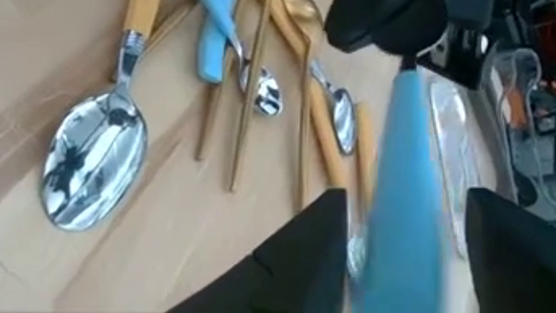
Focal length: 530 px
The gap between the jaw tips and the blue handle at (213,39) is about 22.8 cm.
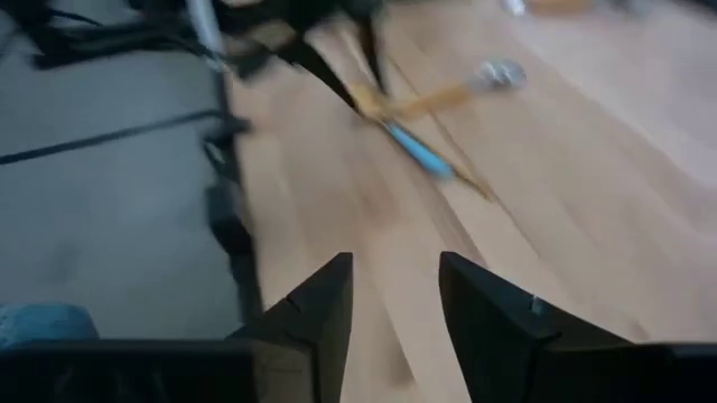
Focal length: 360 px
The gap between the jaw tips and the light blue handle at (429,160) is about 27.6 cm.
